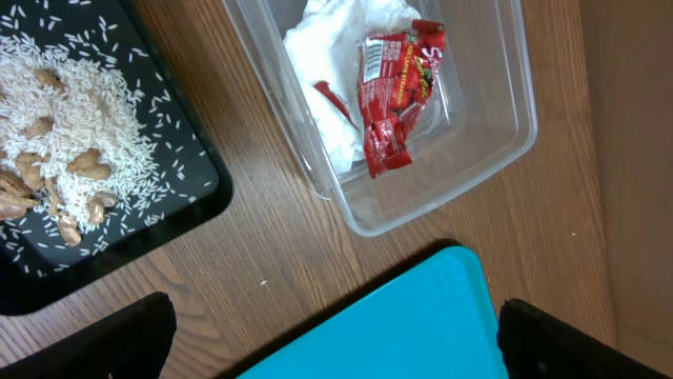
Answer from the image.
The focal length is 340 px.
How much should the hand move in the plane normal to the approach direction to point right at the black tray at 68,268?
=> The gripper should go 21.9cm to the left and 10.6cm down.
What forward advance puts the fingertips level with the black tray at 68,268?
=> 14.7cm more.
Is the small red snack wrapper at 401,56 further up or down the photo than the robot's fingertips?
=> The small red snack wrapper at 401,56 is further up in the photo.
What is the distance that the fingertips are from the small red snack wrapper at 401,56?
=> Estimated at 22.6cm.
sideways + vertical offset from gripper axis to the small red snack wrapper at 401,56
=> You'd move 4.9cm to the right and 4.9cm up.
